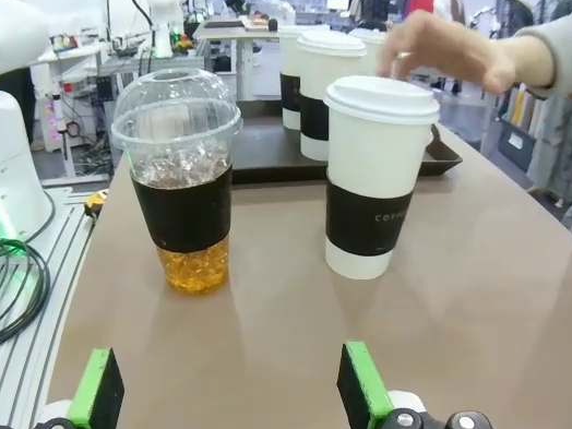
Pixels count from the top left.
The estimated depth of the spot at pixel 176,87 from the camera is 241mm.
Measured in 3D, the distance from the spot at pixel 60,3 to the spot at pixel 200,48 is 911mm.
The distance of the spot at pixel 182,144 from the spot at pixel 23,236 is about 528mm.
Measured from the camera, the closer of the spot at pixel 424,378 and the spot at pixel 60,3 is the spot at pixel 424,378.
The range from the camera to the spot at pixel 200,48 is 2232mm.
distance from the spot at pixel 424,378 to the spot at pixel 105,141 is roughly 2924mm
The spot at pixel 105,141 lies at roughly 2710mm from the camera.
